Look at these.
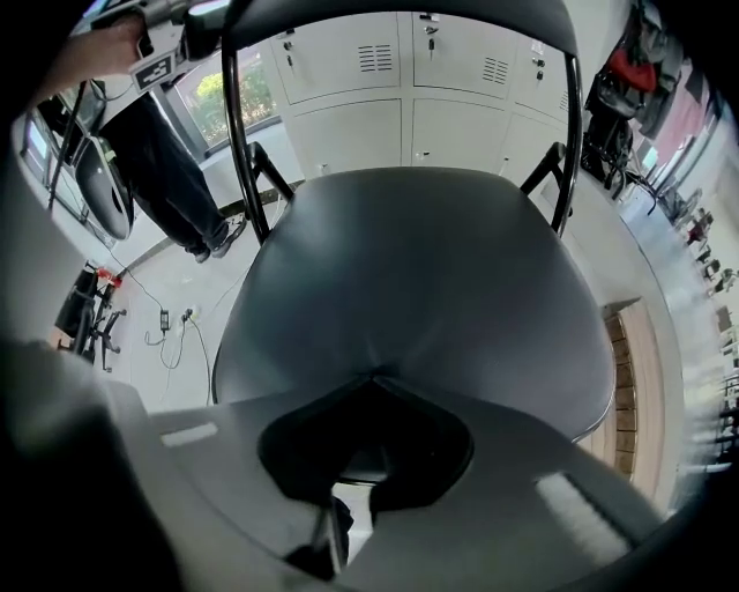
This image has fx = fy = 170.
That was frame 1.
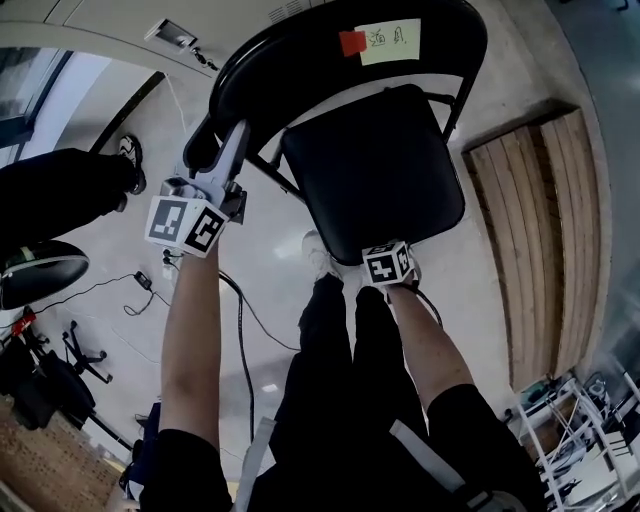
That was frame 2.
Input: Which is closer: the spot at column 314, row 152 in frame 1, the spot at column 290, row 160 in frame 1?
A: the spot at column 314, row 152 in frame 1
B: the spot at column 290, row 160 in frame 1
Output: A
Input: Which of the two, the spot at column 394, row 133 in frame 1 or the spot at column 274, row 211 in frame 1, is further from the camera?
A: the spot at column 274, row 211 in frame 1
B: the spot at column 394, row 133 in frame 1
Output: A
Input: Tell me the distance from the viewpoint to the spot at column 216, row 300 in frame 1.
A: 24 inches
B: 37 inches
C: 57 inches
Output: A
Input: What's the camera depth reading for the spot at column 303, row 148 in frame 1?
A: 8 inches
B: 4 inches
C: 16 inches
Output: C
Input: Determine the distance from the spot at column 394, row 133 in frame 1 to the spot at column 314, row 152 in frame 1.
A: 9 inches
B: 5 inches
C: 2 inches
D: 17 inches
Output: A
